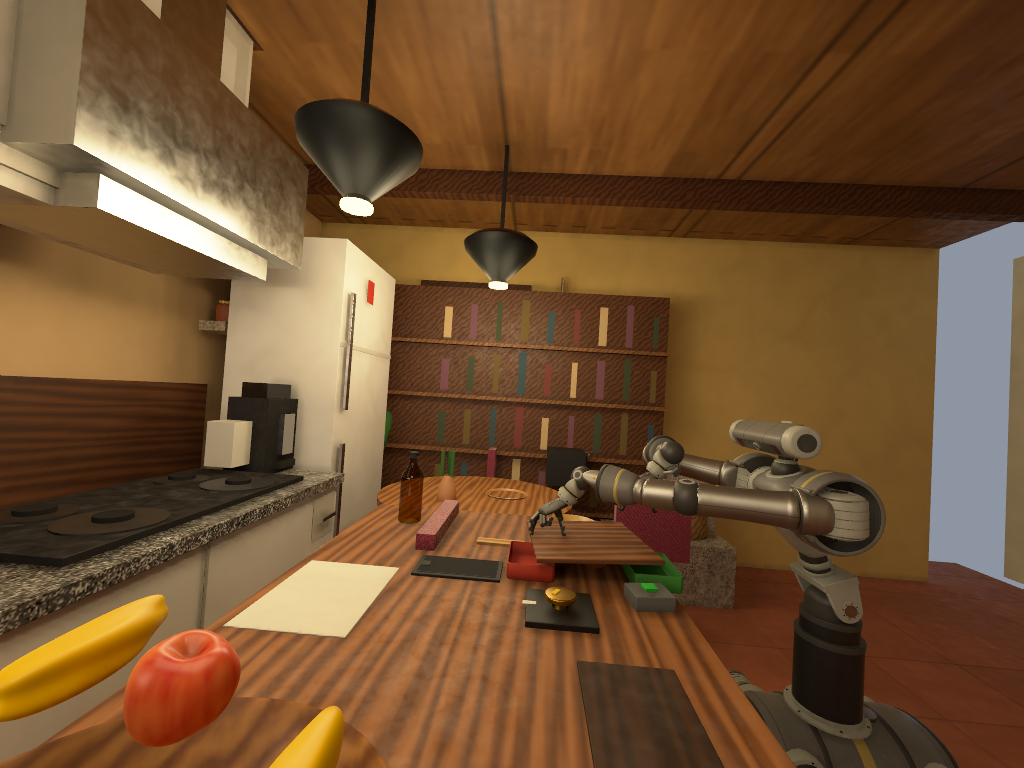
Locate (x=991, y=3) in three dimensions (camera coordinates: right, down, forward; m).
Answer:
(1.767, -1.402, 1.566)

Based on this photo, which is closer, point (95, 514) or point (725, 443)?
point (95, 514)

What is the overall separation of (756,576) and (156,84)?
15.256 ft

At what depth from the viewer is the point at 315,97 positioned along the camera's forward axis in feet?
7.60

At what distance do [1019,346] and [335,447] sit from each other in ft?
19.64

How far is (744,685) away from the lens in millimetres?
1319

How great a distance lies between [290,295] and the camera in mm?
2486

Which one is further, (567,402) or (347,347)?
(567,402)

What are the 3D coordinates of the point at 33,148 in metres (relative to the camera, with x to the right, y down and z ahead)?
(-1.224, -0.603, 1.087)

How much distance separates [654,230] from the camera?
3797 millimetres

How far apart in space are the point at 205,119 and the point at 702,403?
3.84 meters

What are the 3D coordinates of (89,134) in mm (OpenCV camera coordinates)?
(-1085, -641, 1092)

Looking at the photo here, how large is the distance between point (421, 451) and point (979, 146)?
4.08 metres

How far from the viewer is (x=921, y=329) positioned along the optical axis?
3.79 meters

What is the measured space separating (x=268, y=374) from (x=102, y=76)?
5.230 feet

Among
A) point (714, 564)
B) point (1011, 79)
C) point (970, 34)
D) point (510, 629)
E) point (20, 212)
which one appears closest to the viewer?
point (510, 629)

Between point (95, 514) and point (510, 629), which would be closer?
point (510, 629)

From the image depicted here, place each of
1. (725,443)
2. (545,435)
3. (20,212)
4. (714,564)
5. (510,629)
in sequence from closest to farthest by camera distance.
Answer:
(510,629) < (20,212) < (714,564) < (545,435) < (725,443)

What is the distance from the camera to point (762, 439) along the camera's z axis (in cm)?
116.0

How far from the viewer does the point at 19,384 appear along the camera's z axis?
1.68 meters

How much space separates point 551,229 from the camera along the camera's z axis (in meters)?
3.92

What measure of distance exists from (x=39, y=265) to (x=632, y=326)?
3503 mm

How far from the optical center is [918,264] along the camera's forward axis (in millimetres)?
3807
